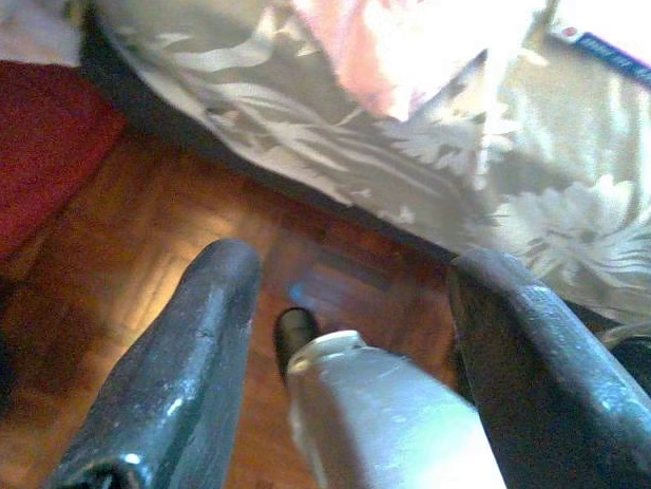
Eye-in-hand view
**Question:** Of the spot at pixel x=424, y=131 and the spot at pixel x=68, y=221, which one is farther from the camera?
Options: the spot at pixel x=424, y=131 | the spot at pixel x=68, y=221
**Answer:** the spot at pixel x=68, y=221

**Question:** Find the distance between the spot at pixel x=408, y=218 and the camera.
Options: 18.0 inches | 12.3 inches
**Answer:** 18.0 inches

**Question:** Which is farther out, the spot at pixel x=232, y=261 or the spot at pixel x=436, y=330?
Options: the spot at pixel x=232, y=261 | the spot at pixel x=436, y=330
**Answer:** the spot at pixel x=436, y=330

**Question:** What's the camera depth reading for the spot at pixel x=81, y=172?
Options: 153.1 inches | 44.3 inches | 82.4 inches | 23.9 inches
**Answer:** 23.9 inches

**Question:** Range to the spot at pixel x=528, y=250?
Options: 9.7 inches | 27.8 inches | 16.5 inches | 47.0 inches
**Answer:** 16.5 inches

